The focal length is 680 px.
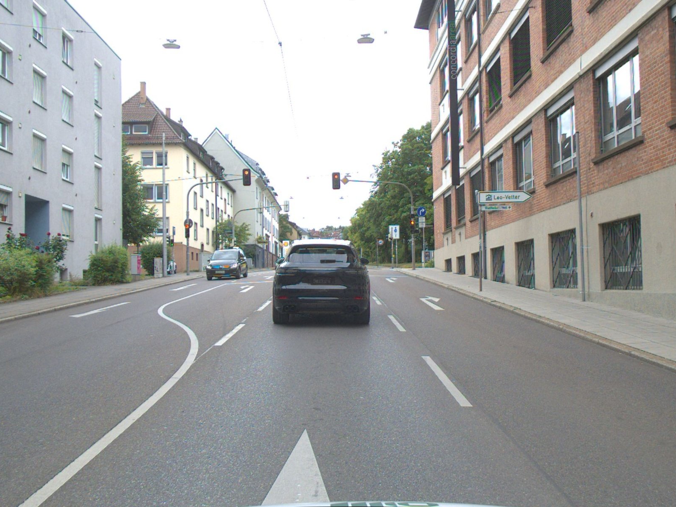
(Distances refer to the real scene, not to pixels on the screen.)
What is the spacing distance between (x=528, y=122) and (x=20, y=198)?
20294 mm

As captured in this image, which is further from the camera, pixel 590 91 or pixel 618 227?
pixel 590 91

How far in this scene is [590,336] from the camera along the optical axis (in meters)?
11.7

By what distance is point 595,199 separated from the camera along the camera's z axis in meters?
17.1

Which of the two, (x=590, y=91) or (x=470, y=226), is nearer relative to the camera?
(x=590, y=91)

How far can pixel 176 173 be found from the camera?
61858 mm

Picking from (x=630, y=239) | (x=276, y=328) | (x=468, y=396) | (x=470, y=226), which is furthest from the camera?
(x=470, y=226)

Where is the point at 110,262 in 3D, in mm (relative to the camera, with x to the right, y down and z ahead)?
(-10503, 380, 31657)

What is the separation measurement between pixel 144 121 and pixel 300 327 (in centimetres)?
5441

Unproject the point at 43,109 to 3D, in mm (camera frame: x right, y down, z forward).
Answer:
(-13192, -6144, 30756)

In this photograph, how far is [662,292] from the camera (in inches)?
540

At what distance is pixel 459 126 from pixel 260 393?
3140 cm

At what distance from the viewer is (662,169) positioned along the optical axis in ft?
44.8

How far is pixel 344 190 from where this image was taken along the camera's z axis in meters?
43.9

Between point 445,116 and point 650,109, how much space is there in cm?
2543

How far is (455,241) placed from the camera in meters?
37.4

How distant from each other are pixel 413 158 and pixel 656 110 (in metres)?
53.1

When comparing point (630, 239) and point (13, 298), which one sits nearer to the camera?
point (630, 239)

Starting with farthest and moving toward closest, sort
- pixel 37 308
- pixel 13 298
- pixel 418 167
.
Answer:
pixel 418 167 → pixel 13 298 → pixel 37 308

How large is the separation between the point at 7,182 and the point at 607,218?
22455mm

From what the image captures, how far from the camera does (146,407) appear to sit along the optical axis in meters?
6.60

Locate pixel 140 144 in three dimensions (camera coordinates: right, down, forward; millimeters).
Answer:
(-17851, -9385, 61748)

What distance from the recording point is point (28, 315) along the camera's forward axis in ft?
60.3
